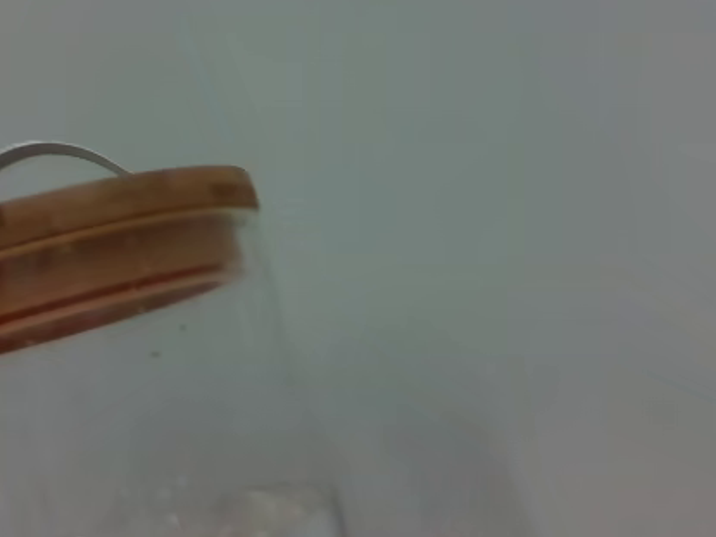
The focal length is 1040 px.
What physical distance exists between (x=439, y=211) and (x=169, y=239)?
0.476ft

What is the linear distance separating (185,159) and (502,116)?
12.8cm

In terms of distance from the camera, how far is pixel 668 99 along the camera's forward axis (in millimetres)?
434

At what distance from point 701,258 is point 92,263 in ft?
0.860

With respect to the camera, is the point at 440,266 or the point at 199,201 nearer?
the point at 199,201

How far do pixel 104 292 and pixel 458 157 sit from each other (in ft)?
0.575

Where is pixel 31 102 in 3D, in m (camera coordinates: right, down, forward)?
(-0.120, -0.061, 0.379)

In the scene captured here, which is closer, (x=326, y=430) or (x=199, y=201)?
(x=199, y=201)

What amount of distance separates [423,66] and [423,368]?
0.120m

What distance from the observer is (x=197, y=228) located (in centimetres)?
31.3

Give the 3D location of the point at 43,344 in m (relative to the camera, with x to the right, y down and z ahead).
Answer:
(-0.091, 0.022, 0.300)

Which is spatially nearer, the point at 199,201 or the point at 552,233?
the point at 199,201

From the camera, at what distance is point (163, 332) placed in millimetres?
322

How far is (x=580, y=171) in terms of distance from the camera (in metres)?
0.429

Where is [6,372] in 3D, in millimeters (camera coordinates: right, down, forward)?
(-101, 30, 298)

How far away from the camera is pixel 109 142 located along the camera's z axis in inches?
15.16

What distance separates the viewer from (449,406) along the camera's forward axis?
16.67 inches

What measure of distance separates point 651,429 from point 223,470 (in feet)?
0.627

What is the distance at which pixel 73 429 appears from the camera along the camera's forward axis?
0.998ft

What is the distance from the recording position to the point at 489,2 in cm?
41.8

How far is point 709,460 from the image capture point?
17.52 inches
